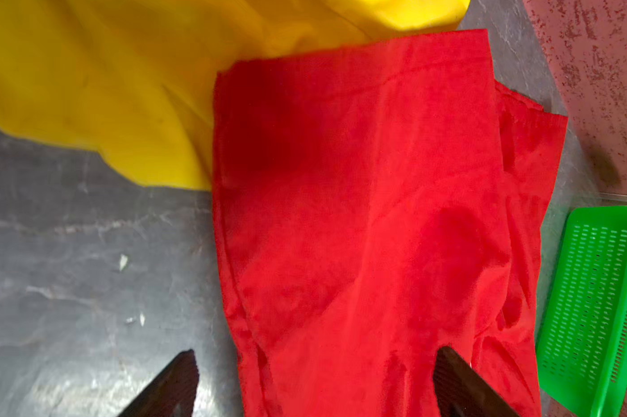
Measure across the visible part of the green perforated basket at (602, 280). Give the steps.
True size ≈ 31.4 cm
Opposite edges: (571, 410), (620, 206)
Size in pixels = √((620 - 571)² + (410 - 206)²) = 210 px
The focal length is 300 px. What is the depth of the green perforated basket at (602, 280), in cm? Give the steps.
Depth = focal length × true size / size in pixels = 300 × 31.4 / 210 = 44.9 cm
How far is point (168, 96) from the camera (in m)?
0.119
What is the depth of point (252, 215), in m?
0.137
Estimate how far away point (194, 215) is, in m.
0.157
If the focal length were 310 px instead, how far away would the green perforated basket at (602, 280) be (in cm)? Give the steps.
Depth = focal length × true size / size in pixels = 310 × 31.4 / 210 = 46.4 cm
